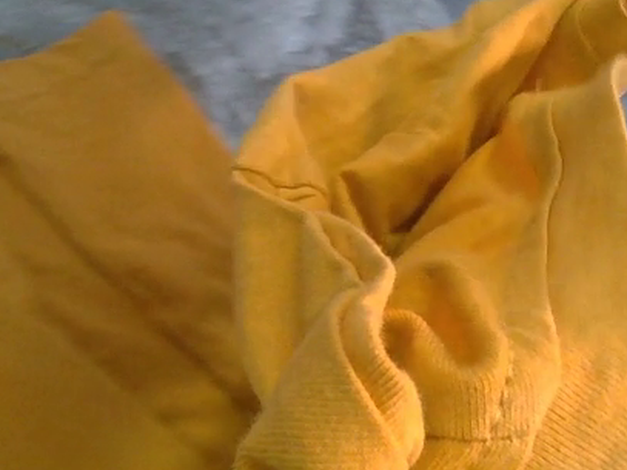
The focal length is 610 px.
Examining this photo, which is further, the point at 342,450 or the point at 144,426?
the point at 144,426

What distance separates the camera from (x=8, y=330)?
0.234 metres

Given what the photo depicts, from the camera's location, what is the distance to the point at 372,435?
0.210 feet

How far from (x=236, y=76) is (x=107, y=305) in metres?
0.193

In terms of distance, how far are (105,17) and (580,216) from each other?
12.26 inches

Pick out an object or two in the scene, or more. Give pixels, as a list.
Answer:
- bunched ribbed hem (429, 350)

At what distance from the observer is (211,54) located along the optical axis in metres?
0.397

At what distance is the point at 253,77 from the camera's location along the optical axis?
1.361 feet

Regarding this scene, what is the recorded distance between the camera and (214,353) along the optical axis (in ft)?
0.963

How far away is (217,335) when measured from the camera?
11.76 inches

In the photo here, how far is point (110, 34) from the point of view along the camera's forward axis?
33.6 centimetres

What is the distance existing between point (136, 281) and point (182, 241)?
37mm

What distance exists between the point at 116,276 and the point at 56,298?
31 mm

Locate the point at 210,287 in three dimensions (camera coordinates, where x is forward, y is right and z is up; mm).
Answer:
(310, -53, -27)

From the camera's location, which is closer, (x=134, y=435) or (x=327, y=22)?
(x=134, y=435)

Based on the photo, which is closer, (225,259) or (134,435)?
(134,435)

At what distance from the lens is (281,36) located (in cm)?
45.5

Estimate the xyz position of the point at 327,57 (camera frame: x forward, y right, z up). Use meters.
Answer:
(0.484, 0.011, 0.140)
